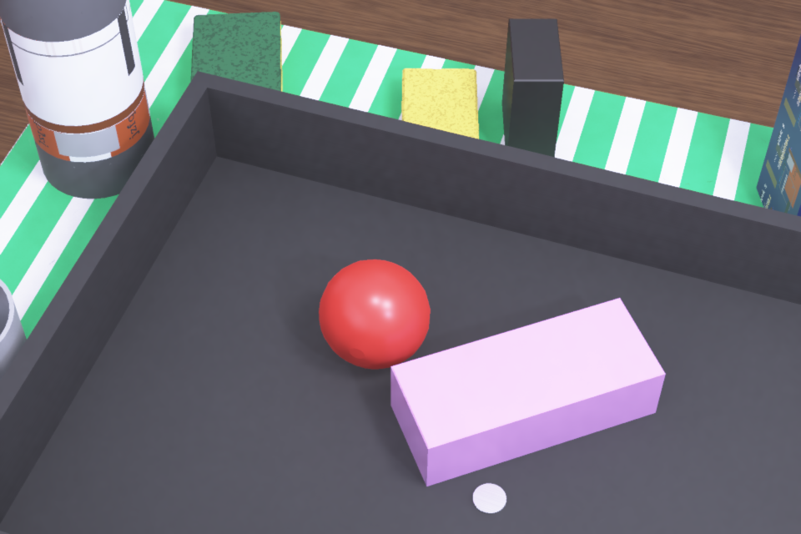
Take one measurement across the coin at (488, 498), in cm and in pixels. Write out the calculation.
True span ≈ 2.1 cm
Edge pixels: (472, 498), (506, 498)
Span in pixels = 506 − 472 = 34 px
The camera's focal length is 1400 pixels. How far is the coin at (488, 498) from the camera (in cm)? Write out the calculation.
Depth = focal length × true span ÷ span in pixels = 1400 × 2.1 ÷ 34 = 86.5 cm
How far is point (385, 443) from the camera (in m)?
0.915
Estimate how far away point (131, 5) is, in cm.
119.9
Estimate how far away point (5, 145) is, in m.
2.144
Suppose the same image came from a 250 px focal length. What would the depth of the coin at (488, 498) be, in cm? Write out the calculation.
Depth = focal length × true span ÷ span in pixels = 250 × 2.1 ÷ 34 = 15.4 cm
